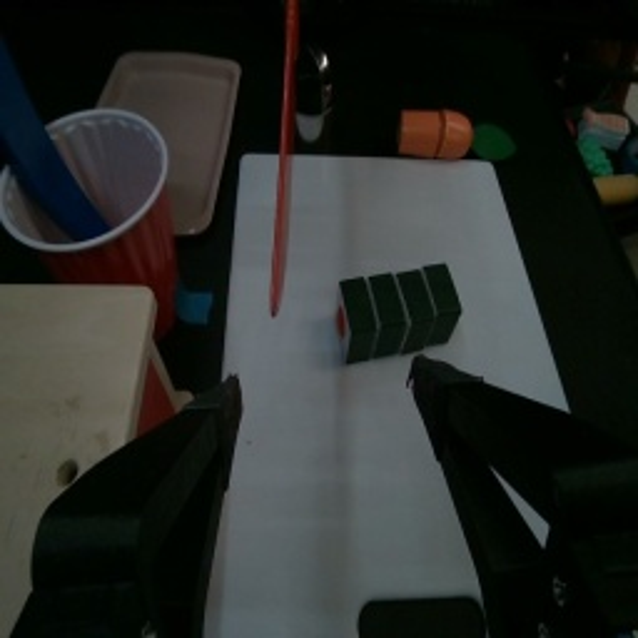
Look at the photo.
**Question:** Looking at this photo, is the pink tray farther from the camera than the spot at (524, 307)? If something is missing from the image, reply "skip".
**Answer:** yep

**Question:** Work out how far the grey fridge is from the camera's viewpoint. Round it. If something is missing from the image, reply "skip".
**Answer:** skip

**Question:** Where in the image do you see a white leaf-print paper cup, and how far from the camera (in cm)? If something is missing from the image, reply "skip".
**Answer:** skip

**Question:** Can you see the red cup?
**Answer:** yep

